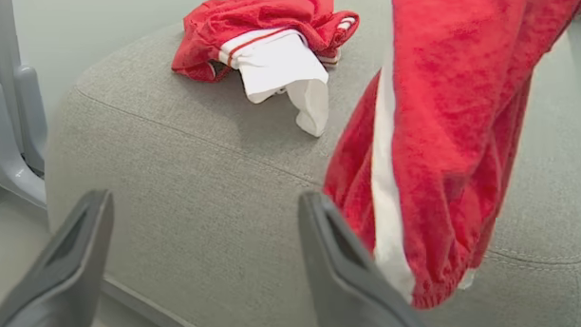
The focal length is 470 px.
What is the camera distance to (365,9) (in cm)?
71.3

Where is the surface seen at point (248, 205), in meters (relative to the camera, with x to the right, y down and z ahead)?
(-0.036, 0.036, 0.397)

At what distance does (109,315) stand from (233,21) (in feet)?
1.413

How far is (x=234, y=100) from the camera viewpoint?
1.452 ft

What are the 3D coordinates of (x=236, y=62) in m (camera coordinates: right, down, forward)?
(-0.045, -0.085, 0.390)

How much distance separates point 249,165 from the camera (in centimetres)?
40.2

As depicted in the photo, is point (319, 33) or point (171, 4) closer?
point (319, 33)

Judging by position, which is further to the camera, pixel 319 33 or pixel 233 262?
pixel 319 33

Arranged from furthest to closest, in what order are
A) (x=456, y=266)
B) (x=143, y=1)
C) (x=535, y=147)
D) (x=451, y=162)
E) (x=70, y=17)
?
1. (x=143, y=1)
2. (x=70, y=17)
3. (x=535, y=147)
4. (x=456, y=266)
5. (x=451, y=162)

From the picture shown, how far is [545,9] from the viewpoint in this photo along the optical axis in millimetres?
202

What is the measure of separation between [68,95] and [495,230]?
0.418 metres

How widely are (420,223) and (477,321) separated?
0.712 feet

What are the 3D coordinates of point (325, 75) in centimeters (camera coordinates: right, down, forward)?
(2.6, -6.9, 37.9)

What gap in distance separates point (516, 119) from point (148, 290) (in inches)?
15.50

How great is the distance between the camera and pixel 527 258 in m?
0.367

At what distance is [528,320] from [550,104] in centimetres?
27.6

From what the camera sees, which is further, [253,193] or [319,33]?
[319,33]

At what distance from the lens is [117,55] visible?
51.0 cm

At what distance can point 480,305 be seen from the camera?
365 millimetres

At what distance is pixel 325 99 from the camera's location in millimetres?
386

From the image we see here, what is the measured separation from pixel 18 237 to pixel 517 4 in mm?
724

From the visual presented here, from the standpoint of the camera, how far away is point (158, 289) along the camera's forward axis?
0.475 meters

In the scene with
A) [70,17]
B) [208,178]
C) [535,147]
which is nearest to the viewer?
[208,178]
